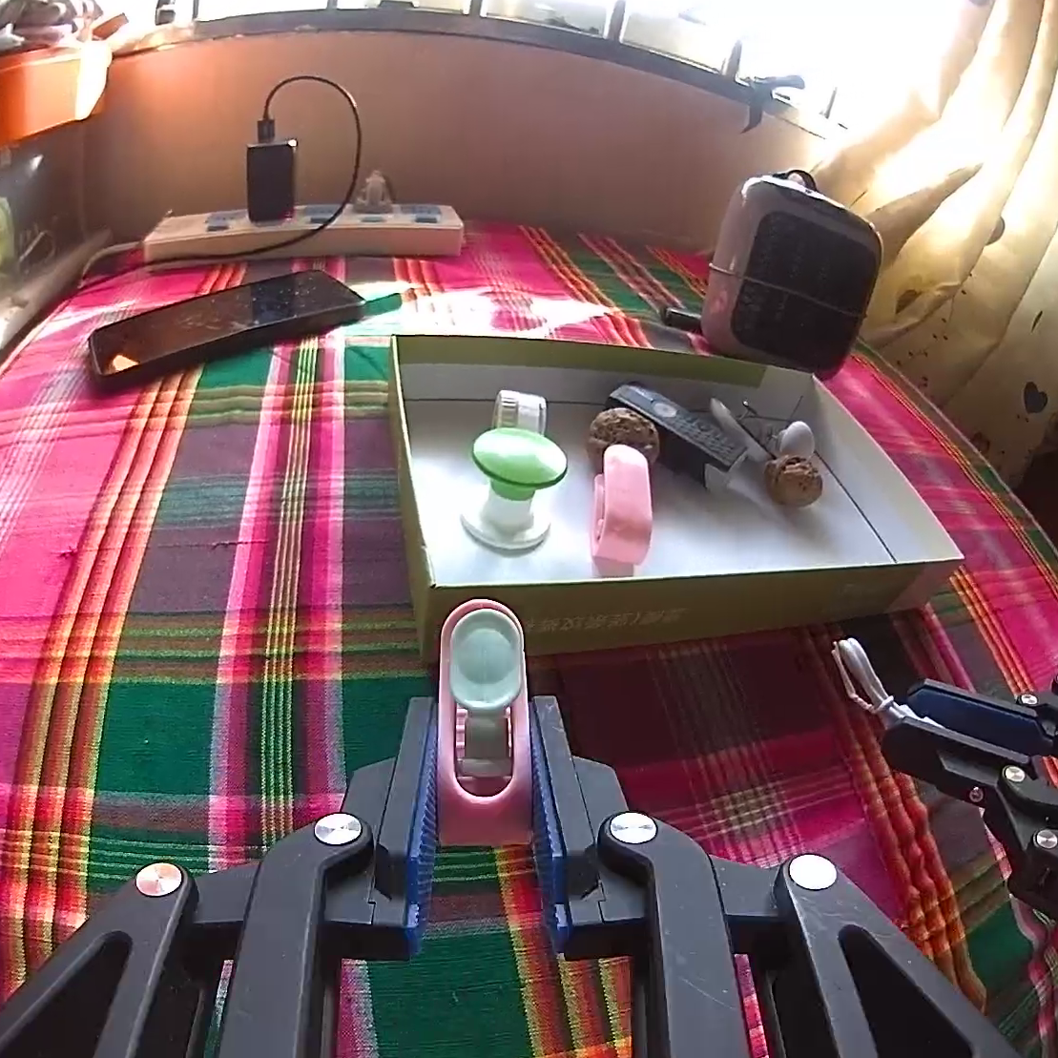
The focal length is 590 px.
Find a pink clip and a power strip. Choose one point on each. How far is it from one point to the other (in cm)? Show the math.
Pink clip: at (477, 810), depth ≈ 9.9 cm
Power strip: at (413, 229), depth ≈ 40.0 cm
Offset across the image ≈ 30.7 cm
Depth offset = 40.0 - 9.9 = 30.1 cm
Total distance = √(offset across the image² + depth offset²) = √(30.7² + 30.1²) = 43.0 cm
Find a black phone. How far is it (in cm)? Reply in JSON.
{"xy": [148, 345], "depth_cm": 26.6}
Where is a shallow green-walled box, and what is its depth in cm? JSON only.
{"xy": [715, 530], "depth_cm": 23.8}
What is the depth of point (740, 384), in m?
0.29
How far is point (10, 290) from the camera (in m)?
0.34
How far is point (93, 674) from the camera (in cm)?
15.7
